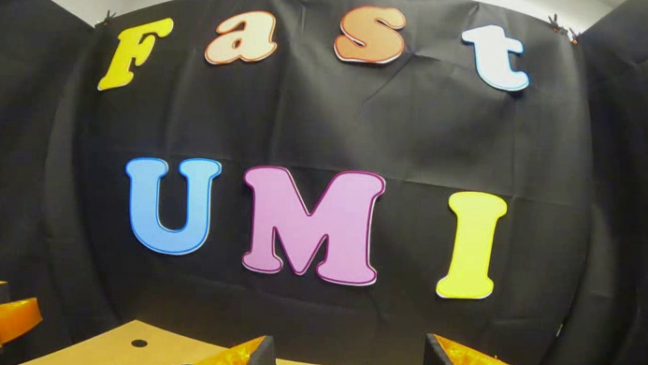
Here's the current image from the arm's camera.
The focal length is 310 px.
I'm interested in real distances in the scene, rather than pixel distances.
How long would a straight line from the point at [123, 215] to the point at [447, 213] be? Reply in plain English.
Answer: I'd say 98.2 cm.
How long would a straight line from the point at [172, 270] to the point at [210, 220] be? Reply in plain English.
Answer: I'd say 23.3 cm.
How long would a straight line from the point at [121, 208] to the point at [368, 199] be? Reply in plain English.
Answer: I'd say 79.7 cm.
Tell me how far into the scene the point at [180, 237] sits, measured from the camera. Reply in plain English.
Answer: Roughly 79.8 cm from the viewpoint.
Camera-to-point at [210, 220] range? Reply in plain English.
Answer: Looks like 79.1 cm.
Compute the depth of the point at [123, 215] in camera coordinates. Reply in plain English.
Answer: About 83.4 cm from the camera.
